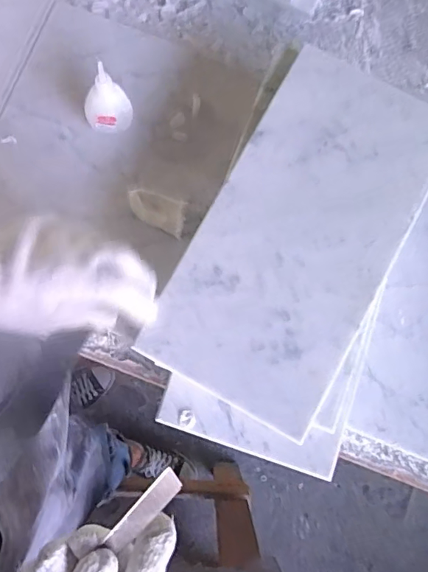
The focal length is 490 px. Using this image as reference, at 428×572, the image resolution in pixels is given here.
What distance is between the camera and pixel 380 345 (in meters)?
0.496

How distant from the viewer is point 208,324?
393mm

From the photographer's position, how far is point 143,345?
15.07 inches

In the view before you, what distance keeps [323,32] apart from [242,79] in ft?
0.374

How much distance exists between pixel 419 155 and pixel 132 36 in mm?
314

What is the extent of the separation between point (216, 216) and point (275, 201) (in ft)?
0.164

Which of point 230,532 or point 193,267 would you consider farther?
point 230,532

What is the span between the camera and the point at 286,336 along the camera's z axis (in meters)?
0.399

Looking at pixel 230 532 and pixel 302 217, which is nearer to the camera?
pixel 302 217

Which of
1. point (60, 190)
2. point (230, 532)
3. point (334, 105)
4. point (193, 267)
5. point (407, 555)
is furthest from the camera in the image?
point (407, 555)

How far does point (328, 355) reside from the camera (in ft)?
1.312

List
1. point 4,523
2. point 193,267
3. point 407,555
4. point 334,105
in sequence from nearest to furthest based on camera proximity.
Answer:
point 4,523
point 193,267
point 334,105
point 407,555

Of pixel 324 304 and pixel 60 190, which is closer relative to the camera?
pixel 324 304

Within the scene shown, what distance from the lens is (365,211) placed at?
42.5 centimetres

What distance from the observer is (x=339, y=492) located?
1.203m

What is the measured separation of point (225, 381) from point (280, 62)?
0.941 feet

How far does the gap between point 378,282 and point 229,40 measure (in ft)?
1.025

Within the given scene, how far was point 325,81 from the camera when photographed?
0.446m

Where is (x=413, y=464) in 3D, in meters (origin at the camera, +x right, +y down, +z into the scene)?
(0.188, 0.171, 0.489)

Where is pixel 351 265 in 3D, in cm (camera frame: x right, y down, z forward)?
(11.0, -1.6, 41.6)

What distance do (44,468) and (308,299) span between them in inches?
9.80

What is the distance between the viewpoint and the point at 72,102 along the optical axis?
0.495 m

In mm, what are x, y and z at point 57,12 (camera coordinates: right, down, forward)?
(-169, -293, 516)
